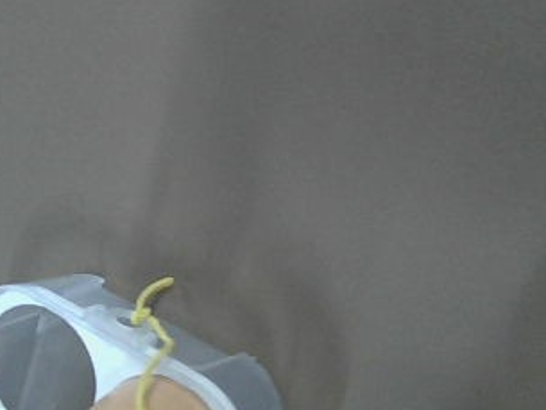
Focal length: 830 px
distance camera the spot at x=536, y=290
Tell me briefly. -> It's roughly 221 mm from the lens.
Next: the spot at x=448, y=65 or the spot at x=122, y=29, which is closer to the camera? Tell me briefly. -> Closer: the spot at x=448, y=65
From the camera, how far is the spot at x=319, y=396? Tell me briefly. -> I'd estimate 245 mm.
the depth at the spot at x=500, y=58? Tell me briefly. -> Its depth is about 220 mm.
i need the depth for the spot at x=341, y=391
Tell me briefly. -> Somewhere near 243 mm.
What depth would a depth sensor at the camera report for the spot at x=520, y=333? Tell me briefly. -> Somewhere near 223 mm.
